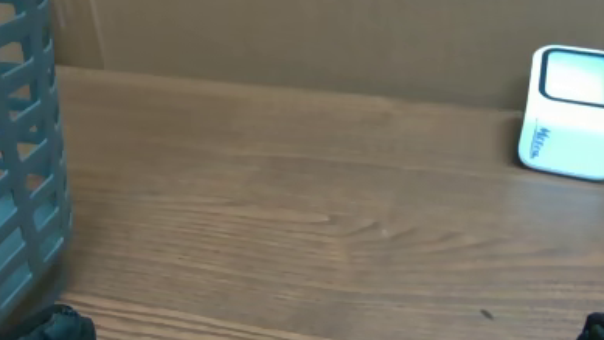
Question: From the camera's point of view, is the point at <101, 242> more than 40 inches away?
Answer: No.

Question: How far from the camera would you say the point at <494, 241> is in inches? Answer in a sentence.
Answer: The depth of the point at <494, 241> is 14.9 inches.

Question: Along the camera's viewing axis, how much farther is the point at <247, 44> than the point at <573, 269> in inches? Answer in a sentence.
Answer: The point at <247, 44> sits deeper in the scene than the point at <573, 269>, by 11.9 inches.

Question: Could you estimate how far the point at <216, 177> is from the camera in inches? Answer in a sentence.
Answer: The z-distance from the camera to the point at <216, 177> is 18.1 inches.

Question: Camera distance of the point at <27, 114> in inches? Answer in a sentence.
Answer: The depth at the point at <27, 114> is 10.2 inches.

Question: Quick one: depth of the point at <123, 297> in inches? Answer in a sentence.
Answer: Relative to the camera, the point at <123, 297> sits at a depth of 13.2 inches.

